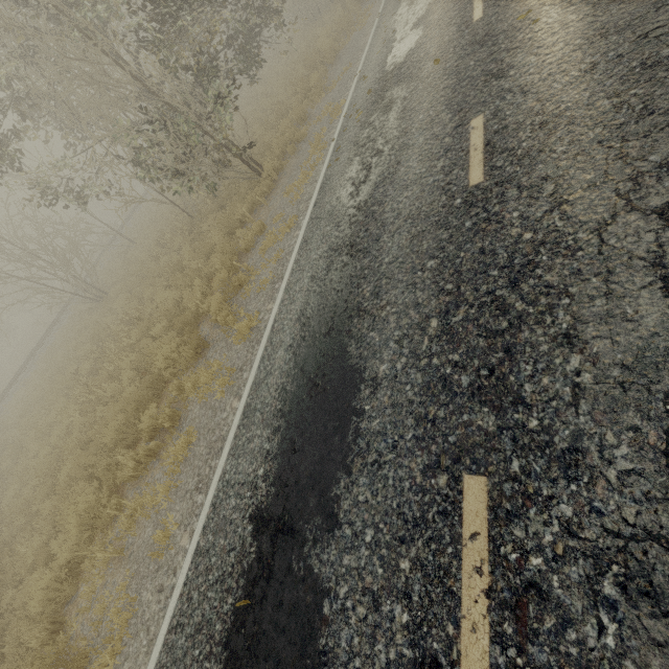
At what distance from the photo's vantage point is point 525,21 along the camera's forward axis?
5.43 m

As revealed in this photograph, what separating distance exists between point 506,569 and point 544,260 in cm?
255

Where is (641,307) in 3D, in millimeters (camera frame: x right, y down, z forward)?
(2252, -196, 2455)

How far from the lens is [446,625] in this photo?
7.32 feet

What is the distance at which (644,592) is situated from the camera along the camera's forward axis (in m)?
1.79

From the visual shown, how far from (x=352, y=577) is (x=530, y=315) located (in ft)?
8.85

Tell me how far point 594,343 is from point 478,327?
2.95ft

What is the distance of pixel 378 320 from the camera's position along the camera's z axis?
411 cm

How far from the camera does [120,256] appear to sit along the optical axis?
23422 mm

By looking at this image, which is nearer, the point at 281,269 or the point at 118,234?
the point at 281,269

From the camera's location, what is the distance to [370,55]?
10234mm

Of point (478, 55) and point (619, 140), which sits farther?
point (478, 55)

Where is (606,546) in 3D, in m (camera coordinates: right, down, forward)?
(1.60, 1.24, 1.96)

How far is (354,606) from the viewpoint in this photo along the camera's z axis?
8.71 feet

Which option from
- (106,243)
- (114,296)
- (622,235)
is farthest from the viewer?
(106,243)

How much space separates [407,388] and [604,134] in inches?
129

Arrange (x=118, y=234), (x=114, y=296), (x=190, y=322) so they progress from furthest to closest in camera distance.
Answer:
(x=118, y=234)
(x=114, y=296)
(x=190, y=322)

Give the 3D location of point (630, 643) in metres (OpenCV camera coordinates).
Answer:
(1.54, 1.60, 1.74)

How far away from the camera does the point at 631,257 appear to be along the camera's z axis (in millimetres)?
2664

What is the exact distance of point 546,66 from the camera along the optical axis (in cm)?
453

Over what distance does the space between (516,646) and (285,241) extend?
733 cm

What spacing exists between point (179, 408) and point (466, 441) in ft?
19.8

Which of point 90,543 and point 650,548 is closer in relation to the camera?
point 650,548
